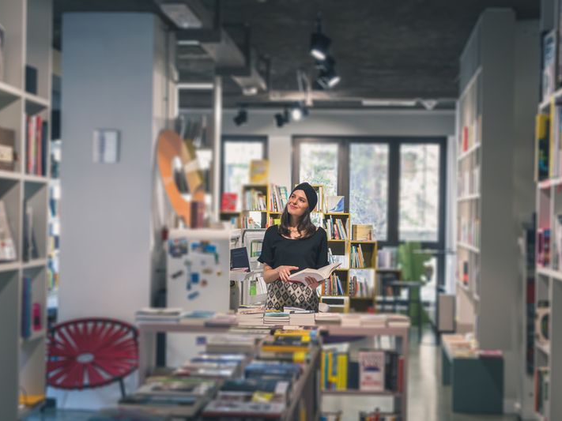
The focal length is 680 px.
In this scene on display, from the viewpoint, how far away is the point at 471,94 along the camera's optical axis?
649cm

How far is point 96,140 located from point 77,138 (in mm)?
178

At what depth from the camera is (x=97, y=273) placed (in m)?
5.76

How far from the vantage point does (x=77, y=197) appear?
5766 mm

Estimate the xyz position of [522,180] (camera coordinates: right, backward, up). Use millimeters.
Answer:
(2013, -5590, 250)

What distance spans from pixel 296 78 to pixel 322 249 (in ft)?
29.4

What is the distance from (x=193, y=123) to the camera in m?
8.54

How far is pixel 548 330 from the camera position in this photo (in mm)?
3746

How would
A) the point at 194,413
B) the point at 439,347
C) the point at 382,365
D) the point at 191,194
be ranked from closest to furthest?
1. the point at 194,413
2. the point at 382,365
3. the point at 191,194
4. the point at 439,347

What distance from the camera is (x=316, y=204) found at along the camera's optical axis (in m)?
0.60

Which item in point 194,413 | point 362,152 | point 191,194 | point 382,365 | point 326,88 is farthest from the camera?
point 362,152

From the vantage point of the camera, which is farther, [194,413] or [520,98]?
[520,98]

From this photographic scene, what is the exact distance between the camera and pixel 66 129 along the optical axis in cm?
576

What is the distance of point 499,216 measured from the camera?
5523 millimetres

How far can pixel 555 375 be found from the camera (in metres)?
3.17

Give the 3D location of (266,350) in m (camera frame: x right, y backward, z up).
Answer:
(-0.06, -2.76, -0.57)

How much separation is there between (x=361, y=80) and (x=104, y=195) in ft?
15.5

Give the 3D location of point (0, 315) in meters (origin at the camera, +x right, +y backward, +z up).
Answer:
(-1.31, -3.16, -0.49)

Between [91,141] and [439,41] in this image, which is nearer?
[91,141]

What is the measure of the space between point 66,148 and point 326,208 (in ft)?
18.1

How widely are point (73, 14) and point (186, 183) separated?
1771mm

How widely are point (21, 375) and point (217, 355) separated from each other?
1294mm

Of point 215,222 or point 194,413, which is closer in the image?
point 194,413
